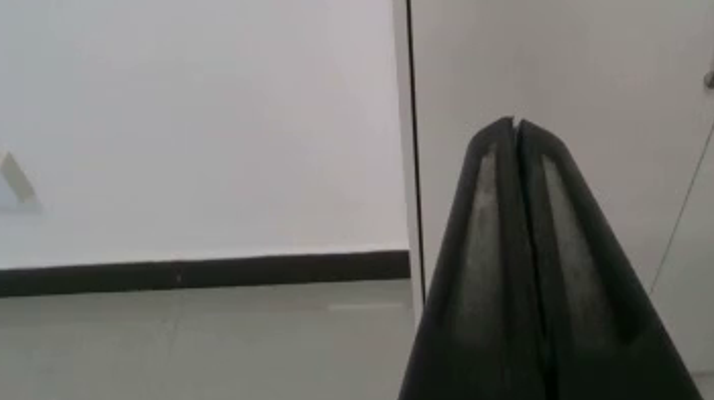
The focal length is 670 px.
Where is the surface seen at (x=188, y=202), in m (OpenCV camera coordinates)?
(-0.222, 0.002, 0.947)

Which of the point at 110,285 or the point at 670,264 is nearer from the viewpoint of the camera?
the point at 670,264

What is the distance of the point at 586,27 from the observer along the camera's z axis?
41.2 cm

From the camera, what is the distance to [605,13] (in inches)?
15.90

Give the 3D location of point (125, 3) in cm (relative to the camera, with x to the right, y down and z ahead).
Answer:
(-23.6, -20.5, 72.8)

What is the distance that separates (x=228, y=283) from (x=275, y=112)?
0.348 m

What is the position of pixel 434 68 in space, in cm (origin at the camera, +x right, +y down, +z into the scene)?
(5.1, -8.7, 43.5)

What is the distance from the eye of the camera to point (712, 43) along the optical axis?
42.0 cm

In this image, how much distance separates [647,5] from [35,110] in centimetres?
70.9

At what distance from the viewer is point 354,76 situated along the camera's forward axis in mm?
777

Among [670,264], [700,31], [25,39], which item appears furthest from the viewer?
[25,39]

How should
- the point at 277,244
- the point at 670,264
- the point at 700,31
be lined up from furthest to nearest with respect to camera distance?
the point at 277,244 > the point at 670,264 > the point at 700,31

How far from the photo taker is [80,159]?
89.7 centimetres

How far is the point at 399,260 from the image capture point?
39.98 inches

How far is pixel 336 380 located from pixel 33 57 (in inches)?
21.67

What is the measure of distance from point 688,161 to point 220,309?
743 mm

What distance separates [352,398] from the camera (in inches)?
37.03

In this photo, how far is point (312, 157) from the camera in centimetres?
87.5

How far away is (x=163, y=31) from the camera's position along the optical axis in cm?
75.1

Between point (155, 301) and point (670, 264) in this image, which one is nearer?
point (670, 264)

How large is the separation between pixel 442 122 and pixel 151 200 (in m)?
0.580

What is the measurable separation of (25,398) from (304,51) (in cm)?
63.7

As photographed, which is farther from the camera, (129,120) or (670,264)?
(129,120)
